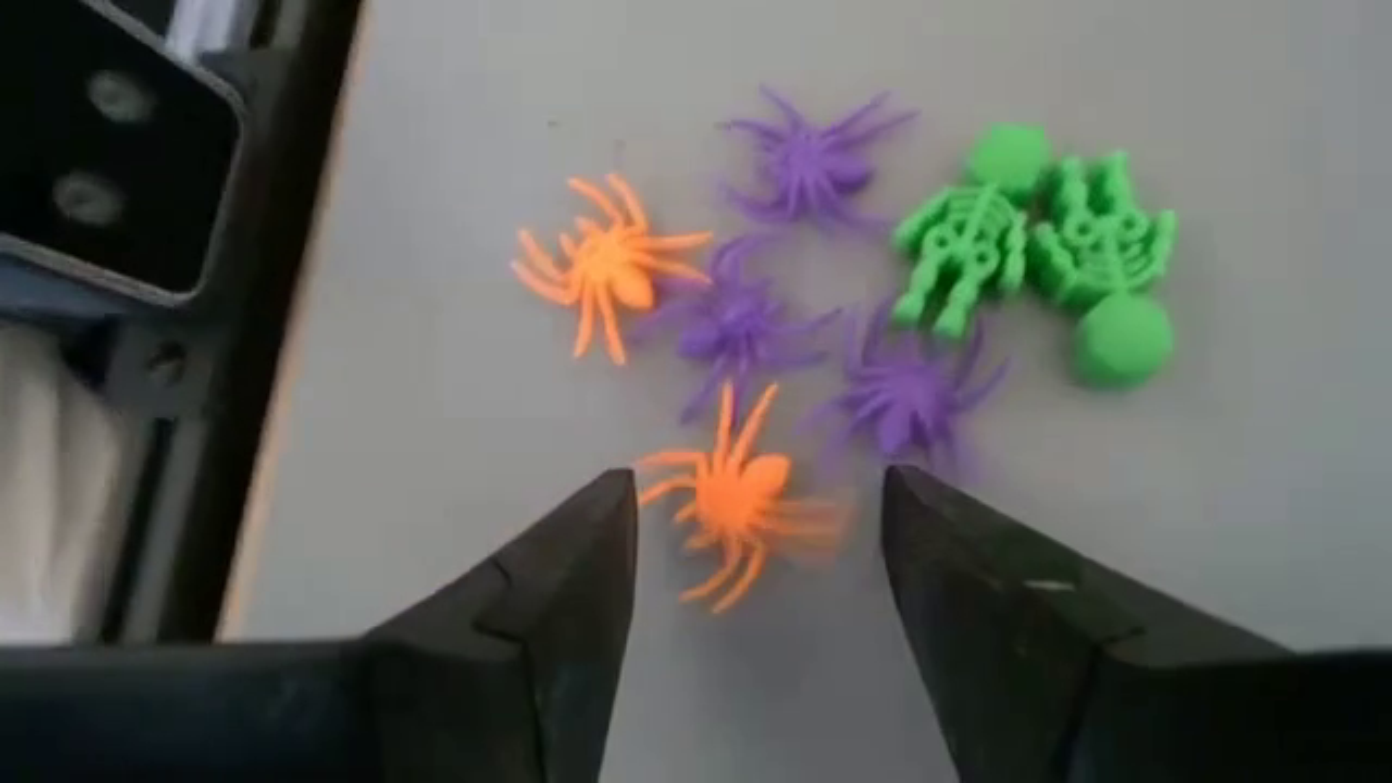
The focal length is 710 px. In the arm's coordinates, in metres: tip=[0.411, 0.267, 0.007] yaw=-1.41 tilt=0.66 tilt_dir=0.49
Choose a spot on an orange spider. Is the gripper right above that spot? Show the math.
Orange spider: at (740, 505)
Where the gripper would land: (775, 514)
Error right in the picture ≈ -0.005 m
Error up in the picture ≈ 0.001 m
Picture right, in the arm's axes = (cos(yaw), sin(yaw)) = (cos(-1.41), sin(-1.41)) = (0.160, -0.987)
Picture up, in the arm's axes = (-sin(yaw), cos(yaw)) = (0.987, 0.160)
Move = error right × picture right + error up × picture up = -0.005 × (0.160, -0.987) + 0.001 × (0.987, 0.160) = (0.000, 0.005) m
Goal = tip + move = (0.411, 0.267) + (0.000, 0.005) = (0.411, 0.272) m
Distance to move = √(0.000² + 0.005²) = 0.005 m
Lined up (within 0.02 m)? 0.005 < 0.02, so yes
